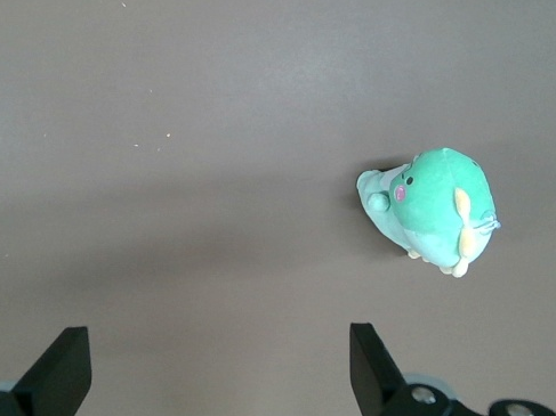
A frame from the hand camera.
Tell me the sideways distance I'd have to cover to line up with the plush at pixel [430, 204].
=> Relative to the jaws, the side-to-side position of the plush at pixel [430, 204] is 187 mm to the right.
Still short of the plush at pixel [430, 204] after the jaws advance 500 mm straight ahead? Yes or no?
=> No.
